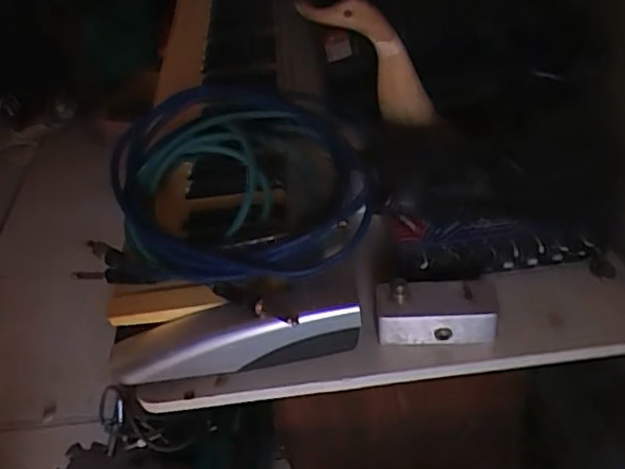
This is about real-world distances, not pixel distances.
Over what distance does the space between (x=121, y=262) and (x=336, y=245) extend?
179mm

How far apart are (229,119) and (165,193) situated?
9.8 centimetres

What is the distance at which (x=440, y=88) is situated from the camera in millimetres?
575

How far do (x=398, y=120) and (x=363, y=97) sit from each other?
1.90 inches

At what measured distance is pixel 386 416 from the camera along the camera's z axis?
2.149 feet

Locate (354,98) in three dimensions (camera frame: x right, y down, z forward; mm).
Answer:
(39, -127, 581)

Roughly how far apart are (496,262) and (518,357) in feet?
0.269

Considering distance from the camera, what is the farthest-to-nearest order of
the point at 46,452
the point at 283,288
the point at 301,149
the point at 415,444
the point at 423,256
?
the point at 46,452 > the point at 415,444 > the point at 301,149 > the point at 423,256 > the point at 283,288

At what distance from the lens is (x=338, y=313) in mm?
434

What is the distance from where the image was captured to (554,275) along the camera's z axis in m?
0.525

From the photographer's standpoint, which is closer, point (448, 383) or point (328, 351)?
point (328, 351)

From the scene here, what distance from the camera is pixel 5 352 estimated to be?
5.145 ft

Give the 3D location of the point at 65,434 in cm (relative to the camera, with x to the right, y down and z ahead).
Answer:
(-45.9, 37.3, 116.1)

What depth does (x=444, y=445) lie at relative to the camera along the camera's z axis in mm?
687

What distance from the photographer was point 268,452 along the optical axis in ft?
3.366

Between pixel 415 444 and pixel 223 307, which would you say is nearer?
pixel 223 307

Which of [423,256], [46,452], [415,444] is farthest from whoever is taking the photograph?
[46,452]

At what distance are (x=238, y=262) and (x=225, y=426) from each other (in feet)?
2.088

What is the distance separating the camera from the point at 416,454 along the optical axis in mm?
693

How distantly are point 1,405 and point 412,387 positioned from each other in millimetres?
1286

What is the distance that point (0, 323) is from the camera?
5.195ft

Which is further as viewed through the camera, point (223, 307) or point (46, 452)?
point (46, 452)

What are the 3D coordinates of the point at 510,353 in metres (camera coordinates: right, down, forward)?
(0.146, 0.088, 0.459)
